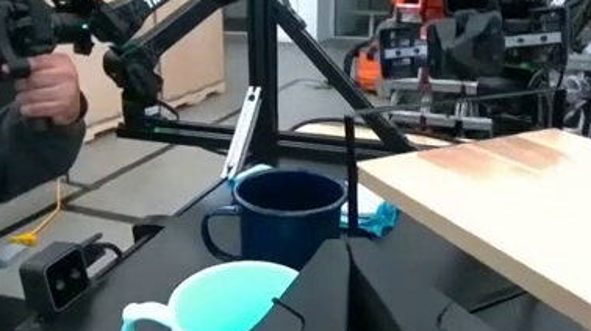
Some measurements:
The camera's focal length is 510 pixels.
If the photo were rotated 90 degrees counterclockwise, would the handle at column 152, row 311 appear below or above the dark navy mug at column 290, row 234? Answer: below
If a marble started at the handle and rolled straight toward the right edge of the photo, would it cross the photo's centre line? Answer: yes
